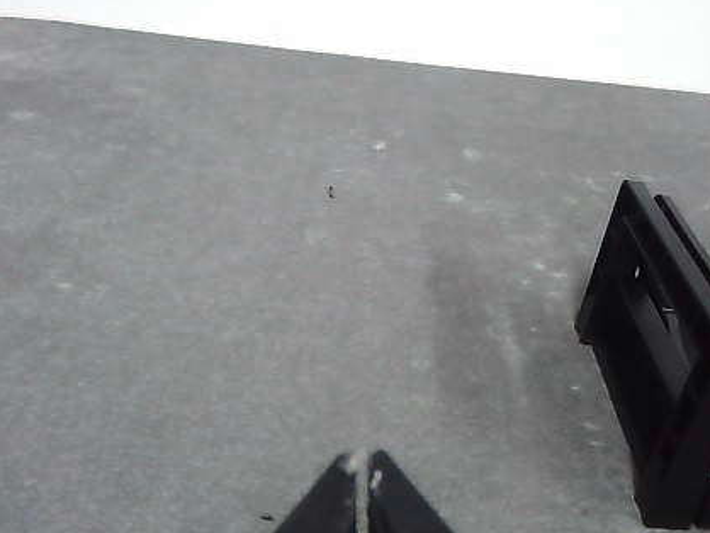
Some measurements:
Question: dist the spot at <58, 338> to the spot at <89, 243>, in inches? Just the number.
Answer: 3.2

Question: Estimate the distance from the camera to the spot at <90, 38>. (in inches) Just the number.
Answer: 27.1

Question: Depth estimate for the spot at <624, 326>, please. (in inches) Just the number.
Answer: 12.6

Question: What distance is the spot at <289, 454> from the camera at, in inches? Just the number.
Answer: 11.1

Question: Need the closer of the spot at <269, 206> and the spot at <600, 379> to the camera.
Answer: spot at <600, 379>

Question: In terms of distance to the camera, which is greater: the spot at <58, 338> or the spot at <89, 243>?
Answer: spot at <89, 243>

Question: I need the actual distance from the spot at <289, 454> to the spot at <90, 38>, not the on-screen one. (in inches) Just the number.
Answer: 20.8

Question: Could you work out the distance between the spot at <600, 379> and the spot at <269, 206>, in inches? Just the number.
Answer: 8.3

